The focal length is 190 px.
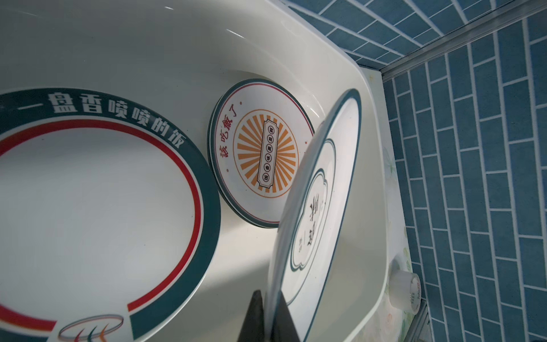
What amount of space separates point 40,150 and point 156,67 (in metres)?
0.111

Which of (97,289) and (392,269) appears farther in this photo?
(392,269)

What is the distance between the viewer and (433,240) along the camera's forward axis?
615 mm

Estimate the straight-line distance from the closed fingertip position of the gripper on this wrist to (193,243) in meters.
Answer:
0.109

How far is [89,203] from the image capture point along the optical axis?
141 millimetres

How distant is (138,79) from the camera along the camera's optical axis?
17.6cm

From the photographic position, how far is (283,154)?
275mm

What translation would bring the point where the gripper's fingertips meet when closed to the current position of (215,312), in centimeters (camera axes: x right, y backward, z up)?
(-5.5, -11.9, -7.9)

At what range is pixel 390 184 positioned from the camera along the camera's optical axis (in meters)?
0.550

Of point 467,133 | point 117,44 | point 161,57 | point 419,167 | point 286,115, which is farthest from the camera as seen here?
point 419,167

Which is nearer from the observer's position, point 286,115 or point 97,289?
point 97,289

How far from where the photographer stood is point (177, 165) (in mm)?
175

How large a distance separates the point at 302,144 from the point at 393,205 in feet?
1.389

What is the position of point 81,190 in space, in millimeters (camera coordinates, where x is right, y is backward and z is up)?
(-133, -138, -2)

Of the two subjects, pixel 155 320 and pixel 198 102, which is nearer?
pixel 155 320

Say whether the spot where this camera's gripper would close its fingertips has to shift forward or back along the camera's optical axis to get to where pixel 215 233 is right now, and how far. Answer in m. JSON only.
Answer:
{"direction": "forward", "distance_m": 0.096}

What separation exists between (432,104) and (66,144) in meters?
0.765

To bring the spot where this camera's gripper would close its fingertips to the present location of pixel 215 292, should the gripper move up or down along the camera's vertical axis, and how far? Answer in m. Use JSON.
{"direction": "down", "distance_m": 0.059}

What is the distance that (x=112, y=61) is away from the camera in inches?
6.45

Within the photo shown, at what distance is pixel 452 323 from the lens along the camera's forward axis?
24.60 inches

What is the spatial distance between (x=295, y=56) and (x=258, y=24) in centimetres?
6.1

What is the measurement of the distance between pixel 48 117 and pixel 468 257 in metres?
0.884

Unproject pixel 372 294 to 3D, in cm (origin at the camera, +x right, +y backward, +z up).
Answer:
(15.1, -27.0, -14.2)

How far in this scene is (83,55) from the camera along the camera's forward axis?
0.500 feet

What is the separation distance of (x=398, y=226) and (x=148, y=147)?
0.656m

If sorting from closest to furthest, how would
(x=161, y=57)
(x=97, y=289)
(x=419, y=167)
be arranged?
(x=97, y=289) → (x=161, y=57) → (x=419, y=167)

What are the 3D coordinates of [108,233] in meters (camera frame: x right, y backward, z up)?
(-0.121, -0.147, -0.033)
